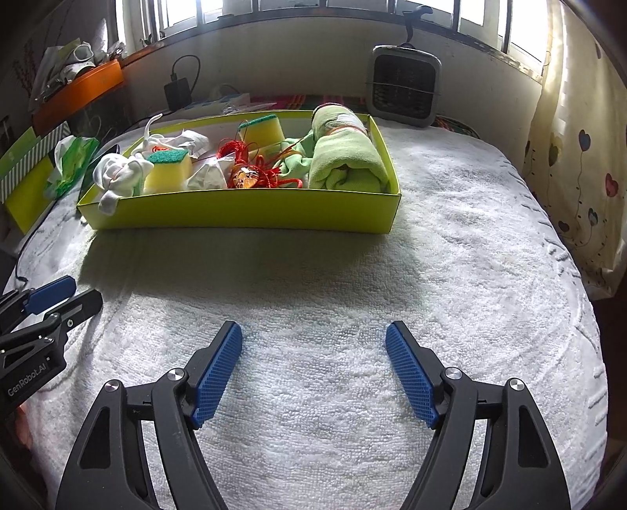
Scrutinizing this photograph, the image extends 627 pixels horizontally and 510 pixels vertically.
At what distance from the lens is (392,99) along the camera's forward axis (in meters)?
0.29

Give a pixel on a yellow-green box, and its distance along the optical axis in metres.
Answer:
[243, 214], 0.148 metres

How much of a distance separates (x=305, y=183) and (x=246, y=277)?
0.266 feet

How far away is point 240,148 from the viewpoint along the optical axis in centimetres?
18.6

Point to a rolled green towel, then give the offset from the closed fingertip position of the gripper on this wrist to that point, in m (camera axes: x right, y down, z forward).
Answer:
[345,157], offset (0.019, -0.101, 0.008)

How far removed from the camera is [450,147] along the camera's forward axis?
246 mm

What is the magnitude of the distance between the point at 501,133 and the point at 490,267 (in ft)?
1.70

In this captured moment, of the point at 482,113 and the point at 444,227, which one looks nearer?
the point at 444,227

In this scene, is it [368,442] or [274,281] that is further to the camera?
[274,281]

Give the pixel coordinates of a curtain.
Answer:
[580,157]

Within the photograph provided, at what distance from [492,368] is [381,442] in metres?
0.07

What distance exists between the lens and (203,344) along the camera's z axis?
11.5cm

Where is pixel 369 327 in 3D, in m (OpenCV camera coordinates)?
(0.030, 0.033, 0.120)

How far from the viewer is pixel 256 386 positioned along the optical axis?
0.10 metres

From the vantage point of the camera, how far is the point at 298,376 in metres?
0.10

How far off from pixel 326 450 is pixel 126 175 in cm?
22.3

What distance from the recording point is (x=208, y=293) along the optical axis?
13.3cm

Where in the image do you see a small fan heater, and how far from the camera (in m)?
[404,90], 0.275 m

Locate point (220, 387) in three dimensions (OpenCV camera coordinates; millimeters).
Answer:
(-36, 49, 82)

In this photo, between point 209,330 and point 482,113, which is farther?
point 482,113

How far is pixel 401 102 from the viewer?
0.29 meters
